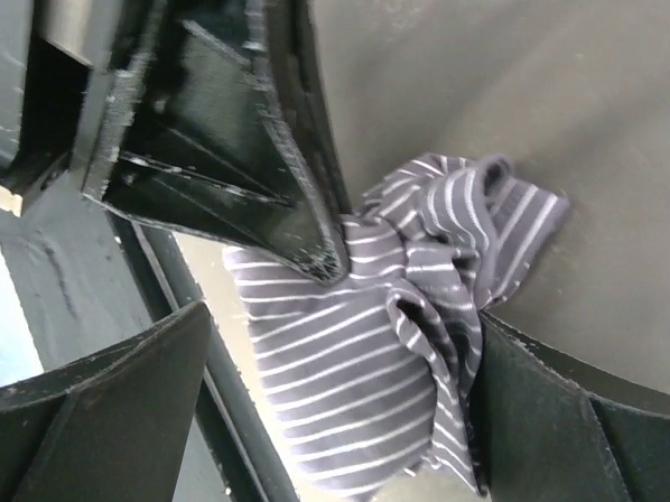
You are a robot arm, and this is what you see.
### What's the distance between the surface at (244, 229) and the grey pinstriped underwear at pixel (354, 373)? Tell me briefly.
Best guess: 5.8 centimetres.

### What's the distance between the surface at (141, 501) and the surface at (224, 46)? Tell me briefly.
Best guess: 10.0 centimetres.

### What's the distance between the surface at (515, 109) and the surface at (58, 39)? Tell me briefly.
Best guess: 12.7 centimetres.

